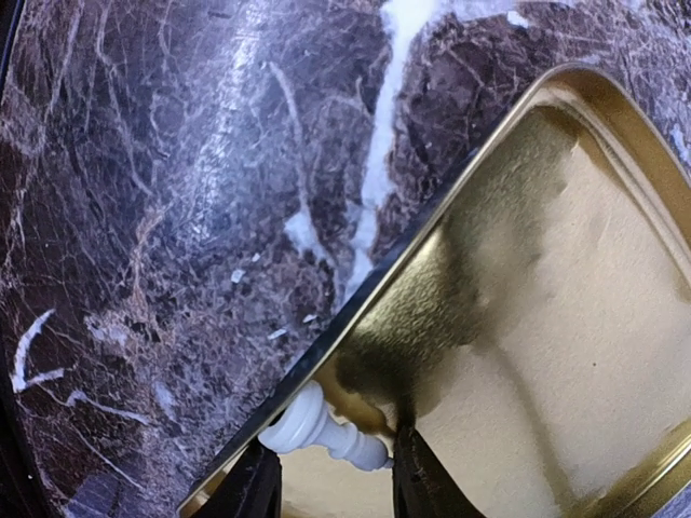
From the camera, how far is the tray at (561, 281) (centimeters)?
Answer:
7.9cm
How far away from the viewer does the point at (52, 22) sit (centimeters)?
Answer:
6.6cm
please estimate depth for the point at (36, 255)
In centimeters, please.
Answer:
8.6cm
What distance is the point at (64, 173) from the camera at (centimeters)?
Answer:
7.9cm
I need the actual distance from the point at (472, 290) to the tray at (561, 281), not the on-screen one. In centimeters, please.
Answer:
2.4cm
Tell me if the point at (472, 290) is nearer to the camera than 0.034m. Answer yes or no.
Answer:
no
